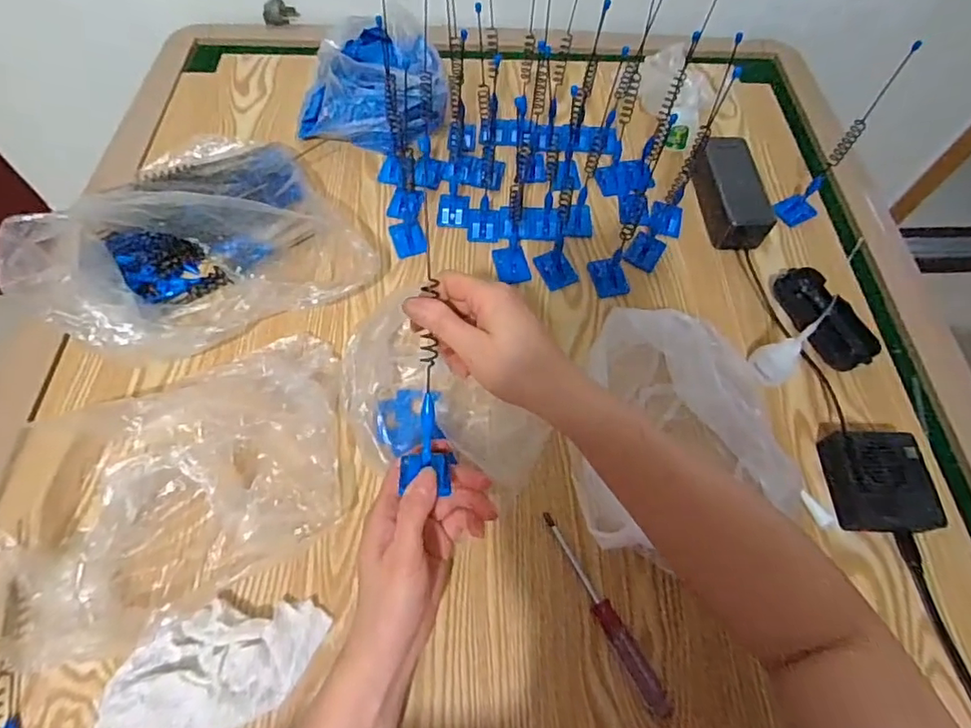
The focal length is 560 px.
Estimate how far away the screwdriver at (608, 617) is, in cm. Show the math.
Edge pixels: (546, 512), (668, 719)
Real span across the view ≈ 18.3 cm
Span in pixels = √((668 - 546)² + (719 - 512)²) = 240 px
Distance = focal length · real span / span in pixels = 560 · 18.3 / 240 = 42.7 cm
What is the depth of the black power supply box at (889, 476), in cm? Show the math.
Edge pixels: (817, 442), (946, 526)
Real span across the view ≈ 13.1 cm
Span in pixels = √((946 - 817)² + (526 - 442)²) = 154 px
Distance = focal length · real span / span in pixels = 560 · 13.1 / 154 = 47.6 cm
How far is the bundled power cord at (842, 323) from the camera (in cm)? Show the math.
Edge pixels: (782, 271), (864, 366)
Real span across the view ≈ 12.7 cm
Span in pixels = √((864 - 782)² + (366 - 271)²) = 125 px
Distance = focal length · real span / span in pixels = 560 · 12.7 / 125 = 56.9 cm
